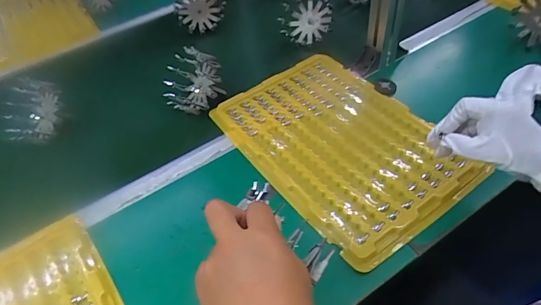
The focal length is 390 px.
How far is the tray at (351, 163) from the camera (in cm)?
61.2
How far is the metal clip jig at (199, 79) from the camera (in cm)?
68.0
